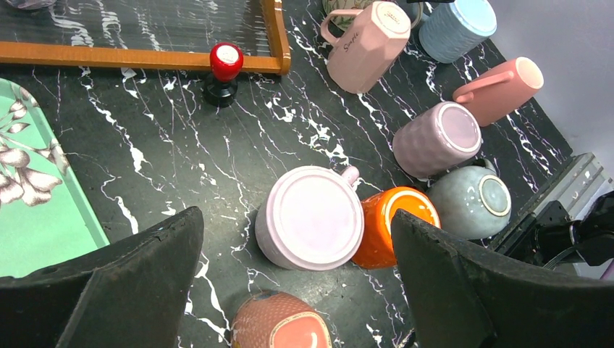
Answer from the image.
How far away is the orange mug at [373, 257] from the hand's fingertips in centimetres? Roughly is fine. Tell me briefly. Approximately 23 cm.
Along the tool's pointing axis, how far past the tip is the base-up lilac mug at [310, 219] in centimetres? Roughly is fine. Tell me briefly. Around 8 cm to go.
Determine how far the end effector tips are from the green flowered tray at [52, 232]. (Unit: centimetres) Roughly is fine. Tell me briefly. Looks like 27 cm.
How far must I translate sideways so my jaws align with the base-up lilac mug at [310, 219] in centimetres? Roughly is fine. Tell me briefly. It's 1 cm right.
